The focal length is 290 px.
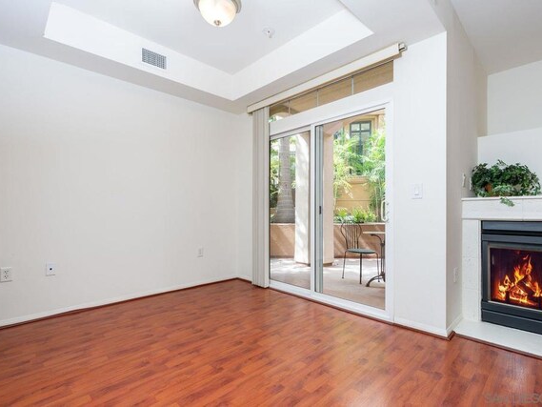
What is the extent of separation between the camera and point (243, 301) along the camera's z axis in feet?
11.2

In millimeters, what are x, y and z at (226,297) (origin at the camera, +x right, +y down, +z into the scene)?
(-543, 1150, 3556)

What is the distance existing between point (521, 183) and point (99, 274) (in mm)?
4347

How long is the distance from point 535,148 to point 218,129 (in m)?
3.75

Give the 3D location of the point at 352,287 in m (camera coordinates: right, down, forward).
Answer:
(1.04, 1.06, 3.65)

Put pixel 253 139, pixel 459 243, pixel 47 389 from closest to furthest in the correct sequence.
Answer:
pixel 47 389
pixel 459 243
pixel 253 139

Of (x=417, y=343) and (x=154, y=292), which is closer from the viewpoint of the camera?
(x=417, y=343)

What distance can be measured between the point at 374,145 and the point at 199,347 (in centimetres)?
266

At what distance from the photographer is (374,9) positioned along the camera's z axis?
2.16m

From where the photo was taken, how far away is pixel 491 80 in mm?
3502

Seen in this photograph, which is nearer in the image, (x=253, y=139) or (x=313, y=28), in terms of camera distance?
(x=313, y=28)

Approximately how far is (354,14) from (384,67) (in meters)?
0.75

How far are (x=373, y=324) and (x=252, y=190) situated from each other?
7.71 feet

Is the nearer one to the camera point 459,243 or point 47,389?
point 47,389

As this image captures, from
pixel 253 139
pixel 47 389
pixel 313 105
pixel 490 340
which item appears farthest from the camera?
pixel 253 139

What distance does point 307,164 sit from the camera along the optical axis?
3.63 meters

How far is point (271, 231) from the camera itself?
408cm

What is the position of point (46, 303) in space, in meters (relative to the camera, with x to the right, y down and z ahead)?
(-2.20, 0.98, 2.90)

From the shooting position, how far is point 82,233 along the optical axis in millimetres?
3117

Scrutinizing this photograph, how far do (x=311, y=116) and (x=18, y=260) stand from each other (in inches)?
130

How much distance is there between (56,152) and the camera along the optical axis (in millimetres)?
2972

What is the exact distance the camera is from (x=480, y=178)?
111 inches

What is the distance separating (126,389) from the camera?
177 cm
